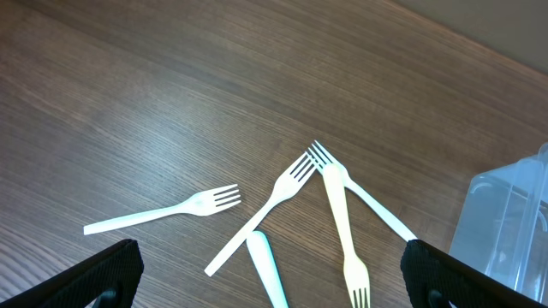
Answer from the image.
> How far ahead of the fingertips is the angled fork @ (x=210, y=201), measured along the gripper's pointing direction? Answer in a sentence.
That'd be 18.4 centimetres.
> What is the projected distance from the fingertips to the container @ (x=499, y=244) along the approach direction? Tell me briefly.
Still 12.7 centimetres.
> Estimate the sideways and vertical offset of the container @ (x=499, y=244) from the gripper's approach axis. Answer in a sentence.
Aligning the claw with the container @ (x=499, y=244) in the tool frame takes 21.5 centimetres to the right and 12.0 centimetres down.
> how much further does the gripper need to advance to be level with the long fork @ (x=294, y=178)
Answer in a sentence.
The long fork @ (x=294, y=178) is 21.1 centimetres ahead.
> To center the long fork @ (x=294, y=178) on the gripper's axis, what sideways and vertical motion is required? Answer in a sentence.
The sideways and vertical offset from the gripper's axis to the long fork @ (x=294, y=178) is 2.3 centimetres to the right and 9.7 centimetres down.
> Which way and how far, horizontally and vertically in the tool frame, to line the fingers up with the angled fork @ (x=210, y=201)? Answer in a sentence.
Go 7.1 centimetres to the left and 11.1 centimetres down.
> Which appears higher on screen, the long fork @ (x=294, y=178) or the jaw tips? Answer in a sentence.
The long fork @ (x=294, y=178) is higher in the image.
